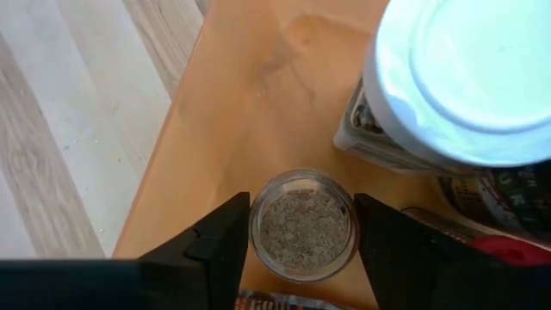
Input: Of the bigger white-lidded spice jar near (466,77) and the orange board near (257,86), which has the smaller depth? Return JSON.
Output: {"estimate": "bigger white-lidded spice jar"}
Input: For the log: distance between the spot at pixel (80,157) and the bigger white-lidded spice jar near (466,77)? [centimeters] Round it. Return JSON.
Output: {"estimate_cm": 22}
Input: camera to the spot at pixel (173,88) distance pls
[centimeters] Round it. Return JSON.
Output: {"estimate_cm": 18}
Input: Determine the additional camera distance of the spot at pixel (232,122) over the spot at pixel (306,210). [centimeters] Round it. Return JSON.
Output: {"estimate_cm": 8}
